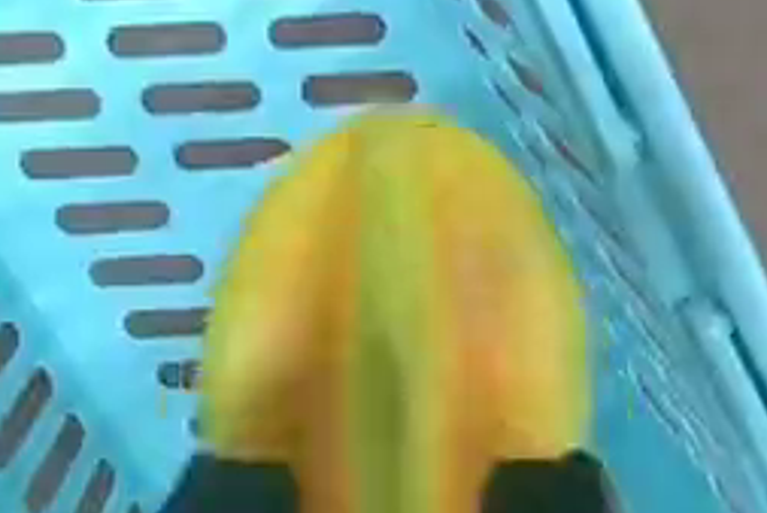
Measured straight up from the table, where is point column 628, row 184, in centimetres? 17.6 centimetres
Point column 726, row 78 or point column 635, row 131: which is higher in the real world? point column 635, row 131
